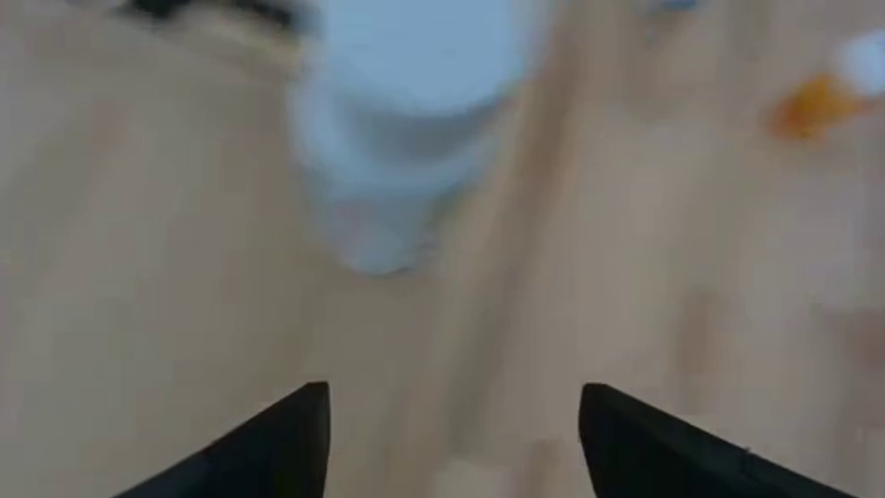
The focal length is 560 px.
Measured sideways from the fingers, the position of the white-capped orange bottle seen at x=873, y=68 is 28.8 centimeters to the right.
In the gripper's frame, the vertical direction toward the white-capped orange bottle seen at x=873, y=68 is up.
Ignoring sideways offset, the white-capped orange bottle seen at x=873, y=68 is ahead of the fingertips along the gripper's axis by 29.9 centimeters.
